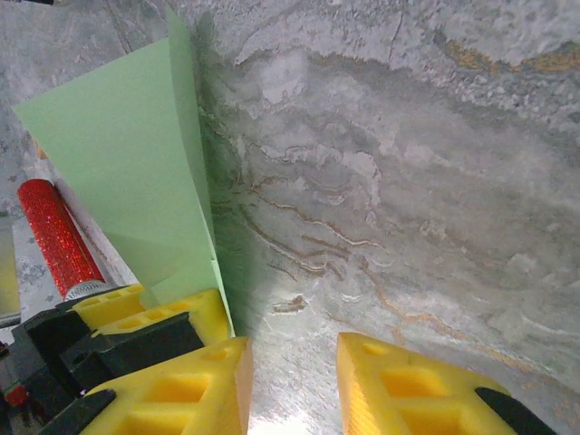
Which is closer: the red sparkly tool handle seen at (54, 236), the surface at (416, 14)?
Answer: The surface at (416, 14).
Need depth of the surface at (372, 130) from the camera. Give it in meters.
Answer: 0.104 m.
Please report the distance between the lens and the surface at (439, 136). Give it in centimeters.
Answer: 9.1 cm.
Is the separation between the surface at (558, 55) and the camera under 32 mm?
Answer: No.
